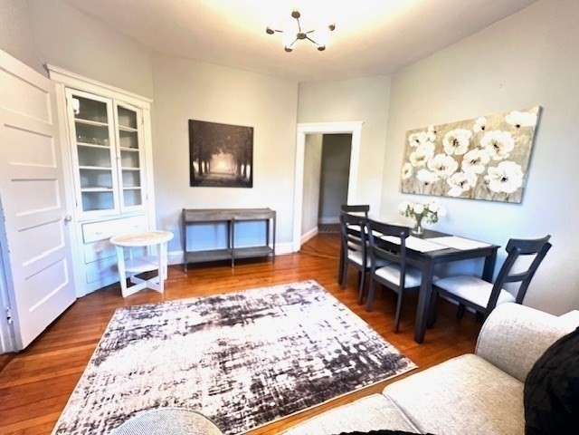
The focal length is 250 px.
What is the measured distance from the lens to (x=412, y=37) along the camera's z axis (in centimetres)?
261

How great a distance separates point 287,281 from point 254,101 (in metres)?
2.67

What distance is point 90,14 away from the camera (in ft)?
7.98

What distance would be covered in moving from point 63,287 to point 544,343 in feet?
11.3

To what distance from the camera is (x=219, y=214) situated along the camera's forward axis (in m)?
3.54

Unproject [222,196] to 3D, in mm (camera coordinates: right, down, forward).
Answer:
(-1020, -322, 3779)

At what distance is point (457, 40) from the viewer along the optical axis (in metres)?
2.61

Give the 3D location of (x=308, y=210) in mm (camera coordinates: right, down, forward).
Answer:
(384, -141, 5172)

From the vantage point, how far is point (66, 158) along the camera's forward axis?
2406 millimetres

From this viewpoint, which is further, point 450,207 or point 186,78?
point 186,78

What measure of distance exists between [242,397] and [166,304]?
1.41m

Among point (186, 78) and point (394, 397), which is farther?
point (186, 78)

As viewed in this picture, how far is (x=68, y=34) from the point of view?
7.65ft

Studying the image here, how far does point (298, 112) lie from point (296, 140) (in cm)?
44

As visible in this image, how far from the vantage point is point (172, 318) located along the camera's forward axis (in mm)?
2271

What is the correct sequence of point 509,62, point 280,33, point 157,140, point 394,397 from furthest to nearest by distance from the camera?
point 157,140 > point 280,33 > point 509,62 > point 394,397

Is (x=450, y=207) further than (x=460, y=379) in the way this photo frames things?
Yes

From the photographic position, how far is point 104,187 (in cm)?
282

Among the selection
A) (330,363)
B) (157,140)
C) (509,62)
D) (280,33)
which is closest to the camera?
(330,363)

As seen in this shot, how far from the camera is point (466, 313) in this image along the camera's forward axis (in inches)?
101

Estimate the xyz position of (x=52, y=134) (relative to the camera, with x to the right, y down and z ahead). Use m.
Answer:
(-2.08, -0.72, 2.18)

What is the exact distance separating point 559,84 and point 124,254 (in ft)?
14.4

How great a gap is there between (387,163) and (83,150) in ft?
12.4
